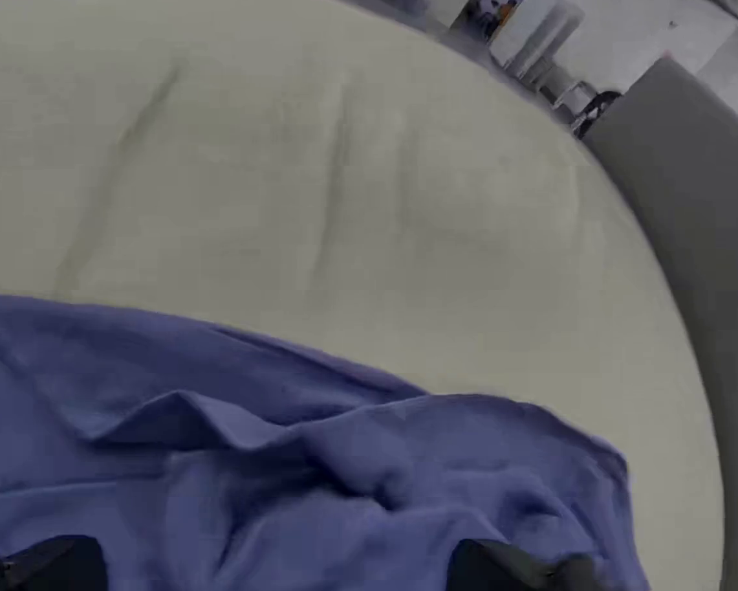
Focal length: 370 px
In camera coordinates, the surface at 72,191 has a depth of 14.5 centimetres.
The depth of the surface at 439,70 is 59.1 centimetres.
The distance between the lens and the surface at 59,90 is 18.2 centimetres.
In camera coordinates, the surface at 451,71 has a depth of 63.2 centimetres.
